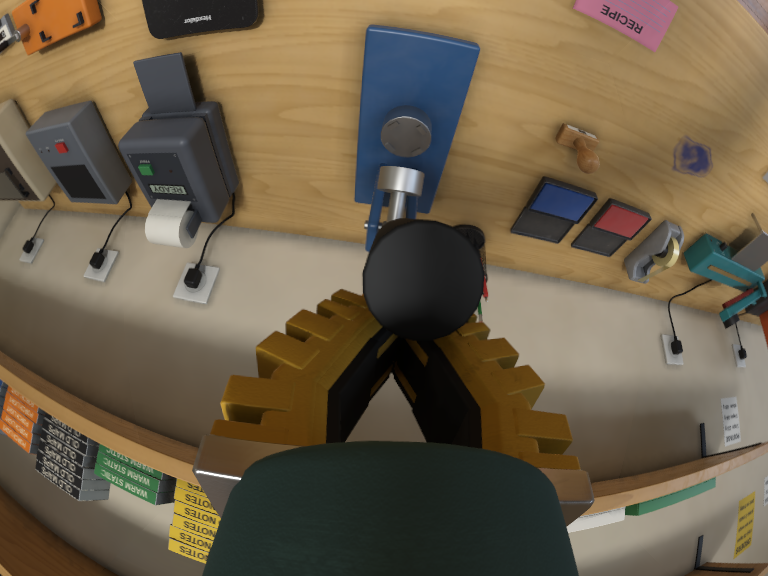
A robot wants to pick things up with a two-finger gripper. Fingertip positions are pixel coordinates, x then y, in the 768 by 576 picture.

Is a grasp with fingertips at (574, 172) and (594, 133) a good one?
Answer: Yes

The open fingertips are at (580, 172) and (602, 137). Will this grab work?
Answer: Yes

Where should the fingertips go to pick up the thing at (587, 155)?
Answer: [[570, 156], [597, 150]]

